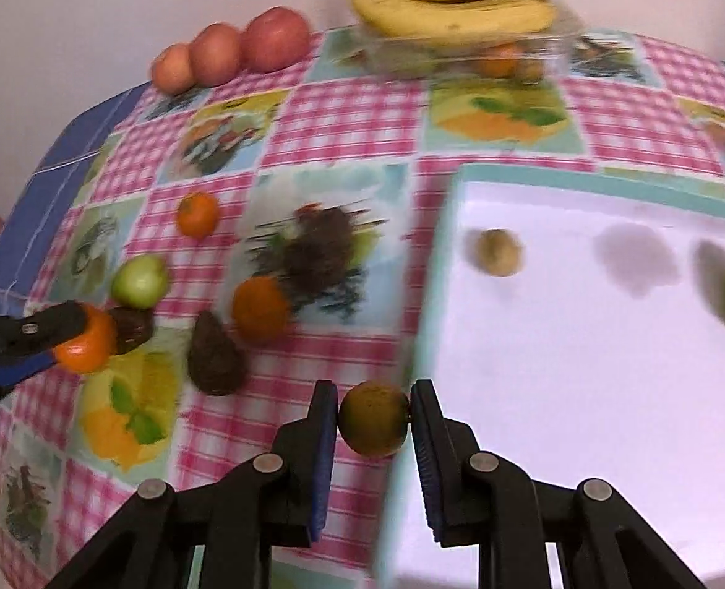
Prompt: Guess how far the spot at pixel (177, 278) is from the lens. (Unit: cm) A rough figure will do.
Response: 25 cm.

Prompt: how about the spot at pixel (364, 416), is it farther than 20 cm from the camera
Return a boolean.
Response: False

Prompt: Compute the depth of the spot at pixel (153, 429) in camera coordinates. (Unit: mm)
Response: 204 mm.

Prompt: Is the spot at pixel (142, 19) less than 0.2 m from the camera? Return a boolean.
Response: False

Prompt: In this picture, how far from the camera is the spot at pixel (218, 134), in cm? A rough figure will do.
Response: 31 cm.

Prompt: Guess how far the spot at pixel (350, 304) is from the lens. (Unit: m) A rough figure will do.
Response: 0.21 m.

